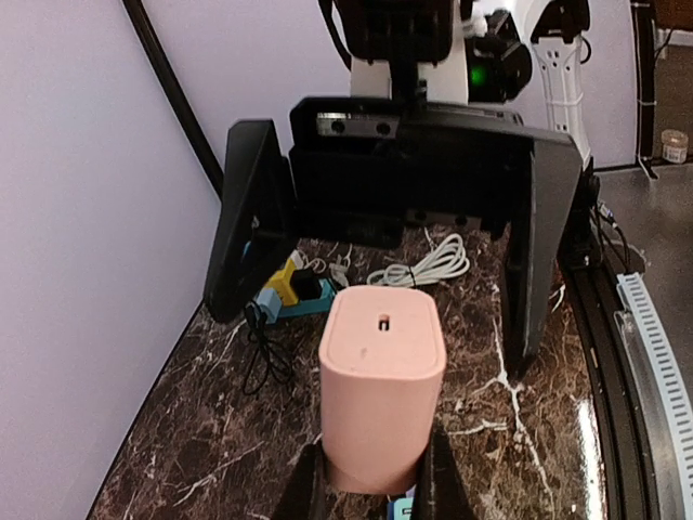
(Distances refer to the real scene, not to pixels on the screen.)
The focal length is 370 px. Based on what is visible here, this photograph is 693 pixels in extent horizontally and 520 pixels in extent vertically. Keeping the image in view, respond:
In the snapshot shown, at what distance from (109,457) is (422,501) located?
2.252 feet

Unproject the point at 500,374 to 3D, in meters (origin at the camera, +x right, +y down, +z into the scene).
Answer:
(0.207, 0.142, 0.425)

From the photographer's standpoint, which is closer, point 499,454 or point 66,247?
point 499,454

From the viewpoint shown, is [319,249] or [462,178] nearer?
[462,178]

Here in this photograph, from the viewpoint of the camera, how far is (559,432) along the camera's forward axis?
0.34m

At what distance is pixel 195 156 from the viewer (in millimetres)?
863

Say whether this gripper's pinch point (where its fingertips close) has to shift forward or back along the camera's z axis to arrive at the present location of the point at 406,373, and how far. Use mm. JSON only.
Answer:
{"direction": "back", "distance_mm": 22}

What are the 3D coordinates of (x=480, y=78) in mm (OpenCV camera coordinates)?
(93, -118, 209)

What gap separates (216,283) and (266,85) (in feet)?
2.45

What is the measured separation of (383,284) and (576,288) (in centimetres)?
30.9

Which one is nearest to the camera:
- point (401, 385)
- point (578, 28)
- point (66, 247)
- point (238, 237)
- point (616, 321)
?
point (401, 385)

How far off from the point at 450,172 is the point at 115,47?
0.83 metres

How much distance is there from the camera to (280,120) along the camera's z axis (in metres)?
0.79

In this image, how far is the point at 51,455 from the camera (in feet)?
1.36

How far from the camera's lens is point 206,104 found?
80.2 centimetres

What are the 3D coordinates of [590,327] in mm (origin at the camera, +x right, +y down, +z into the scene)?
(342, 89, 417)

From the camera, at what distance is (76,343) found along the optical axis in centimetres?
51.1

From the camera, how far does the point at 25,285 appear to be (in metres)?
0.44

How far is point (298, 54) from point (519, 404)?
0.73 m

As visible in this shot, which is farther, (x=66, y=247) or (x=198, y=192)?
(x=198, y=192)

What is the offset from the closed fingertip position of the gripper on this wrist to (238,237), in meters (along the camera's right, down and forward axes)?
(-0.037, -0.062, 0.033)

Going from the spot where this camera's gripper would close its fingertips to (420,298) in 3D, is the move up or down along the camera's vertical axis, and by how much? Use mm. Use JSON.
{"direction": "up", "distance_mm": 44}

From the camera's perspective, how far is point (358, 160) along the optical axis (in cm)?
15.4

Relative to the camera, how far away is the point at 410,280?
58.8cm

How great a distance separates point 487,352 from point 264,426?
32.3 centimetres

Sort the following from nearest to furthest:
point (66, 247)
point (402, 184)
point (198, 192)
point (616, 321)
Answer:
point (402, 184) → point (616, 321) → point (66, 247) → point (198, 192)

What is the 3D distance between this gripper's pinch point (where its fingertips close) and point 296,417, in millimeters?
423
